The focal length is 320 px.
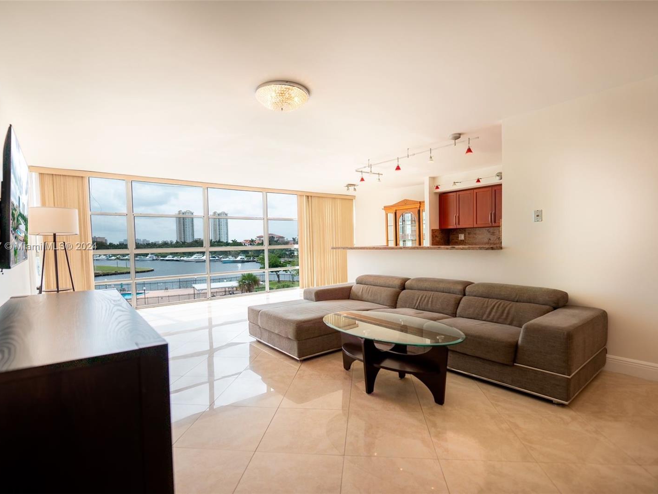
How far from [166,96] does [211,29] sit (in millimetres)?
1030

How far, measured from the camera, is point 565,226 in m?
3.14

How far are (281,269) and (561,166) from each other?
6.09 metres

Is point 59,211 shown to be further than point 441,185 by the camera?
No

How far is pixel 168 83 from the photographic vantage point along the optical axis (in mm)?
2492

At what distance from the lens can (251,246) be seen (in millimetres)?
7488

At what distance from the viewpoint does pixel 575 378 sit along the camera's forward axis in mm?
2339

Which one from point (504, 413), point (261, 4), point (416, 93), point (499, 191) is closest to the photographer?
point (261, 4)

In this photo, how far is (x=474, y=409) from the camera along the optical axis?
2248 mm

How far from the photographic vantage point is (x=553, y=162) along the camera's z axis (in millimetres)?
3210

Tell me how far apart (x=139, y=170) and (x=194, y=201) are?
1.42 m

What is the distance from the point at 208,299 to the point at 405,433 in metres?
5.72

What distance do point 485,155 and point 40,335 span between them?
5.54m

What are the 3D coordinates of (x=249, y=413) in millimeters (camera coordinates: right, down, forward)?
(-569, 1178, 2229)

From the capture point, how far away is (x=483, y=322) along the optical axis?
10.1ft

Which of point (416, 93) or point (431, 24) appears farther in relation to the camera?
point (416, 93)

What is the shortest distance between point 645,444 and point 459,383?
3.56ft

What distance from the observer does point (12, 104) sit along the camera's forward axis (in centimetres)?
270

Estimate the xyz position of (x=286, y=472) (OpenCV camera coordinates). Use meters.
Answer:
(-0.22, 1.18, 1.64)

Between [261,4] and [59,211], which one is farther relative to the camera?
[59,211]

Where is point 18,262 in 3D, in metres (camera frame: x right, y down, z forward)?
(-2.06, 0.11, 2.03)

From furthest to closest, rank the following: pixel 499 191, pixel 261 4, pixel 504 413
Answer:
pixel 499 191, pixel 504 413, pixel 261 4

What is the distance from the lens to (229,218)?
23.4 ft
